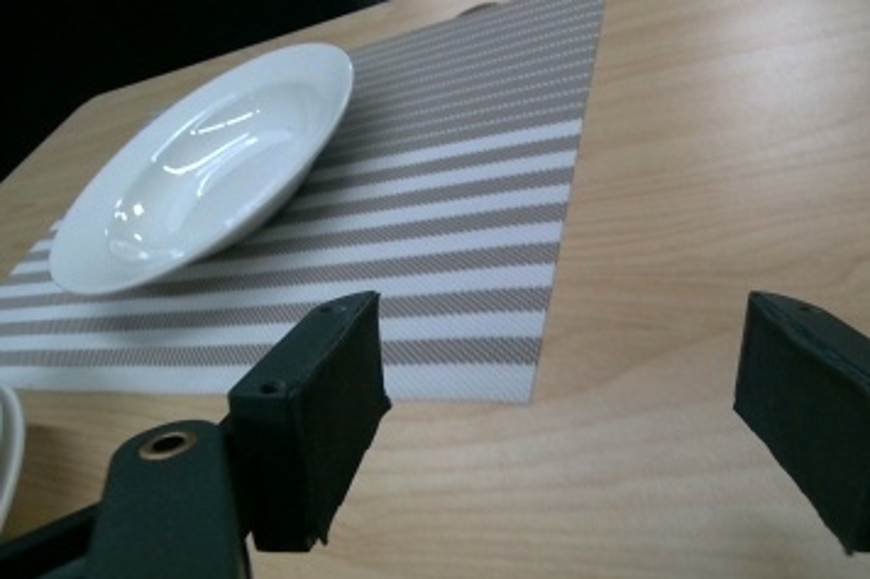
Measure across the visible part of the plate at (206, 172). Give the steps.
Actual span ≈ 20.1 cm
Opposite edges: (59, 282), (351, 64)
Span in the image = sqrt((351 - 59)^2 + (282 - 64)^2) = 364 px
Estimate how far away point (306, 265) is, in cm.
27.9
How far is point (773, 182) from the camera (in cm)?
19.9
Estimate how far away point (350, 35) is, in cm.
45.0
